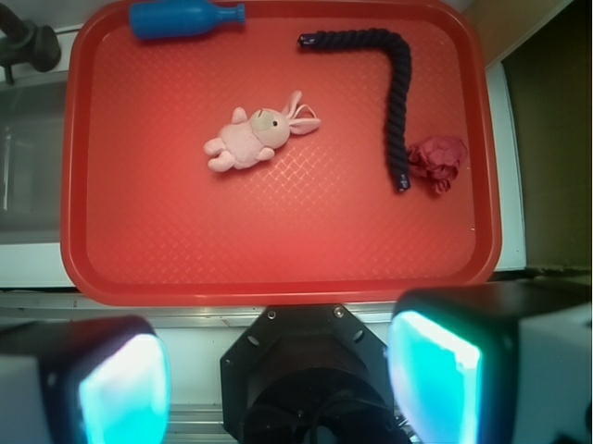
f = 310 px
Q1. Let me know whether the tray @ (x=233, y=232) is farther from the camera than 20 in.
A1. no

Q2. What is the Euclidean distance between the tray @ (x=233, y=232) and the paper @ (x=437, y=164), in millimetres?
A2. 193 mm

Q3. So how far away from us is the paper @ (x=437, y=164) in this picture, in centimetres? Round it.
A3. 26 cm

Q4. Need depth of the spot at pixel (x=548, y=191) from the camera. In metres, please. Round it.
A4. 0.27 m

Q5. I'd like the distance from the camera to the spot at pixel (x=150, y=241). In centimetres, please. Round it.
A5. 29 cm

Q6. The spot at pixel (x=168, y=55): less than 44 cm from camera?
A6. yes

